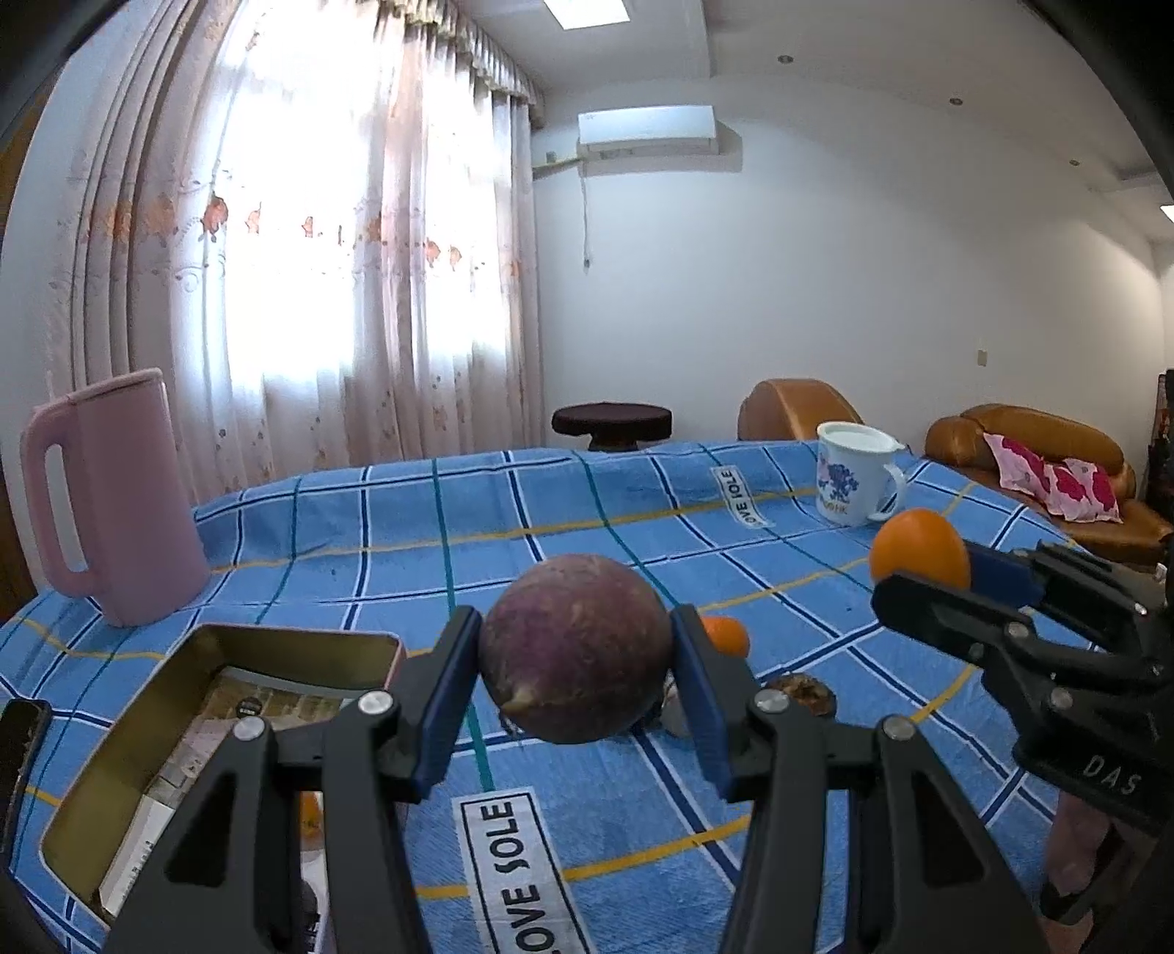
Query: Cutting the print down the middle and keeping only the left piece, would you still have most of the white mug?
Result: no
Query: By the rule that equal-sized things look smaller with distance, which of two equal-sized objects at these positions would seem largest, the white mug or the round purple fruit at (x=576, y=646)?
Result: the round purple fruit
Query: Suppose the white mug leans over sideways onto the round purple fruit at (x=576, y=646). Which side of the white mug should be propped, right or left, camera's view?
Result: left
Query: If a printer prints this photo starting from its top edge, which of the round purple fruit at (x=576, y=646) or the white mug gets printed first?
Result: the white mug
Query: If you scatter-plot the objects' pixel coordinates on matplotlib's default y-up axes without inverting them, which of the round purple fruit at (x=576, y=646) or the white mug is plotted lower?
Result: the white mug
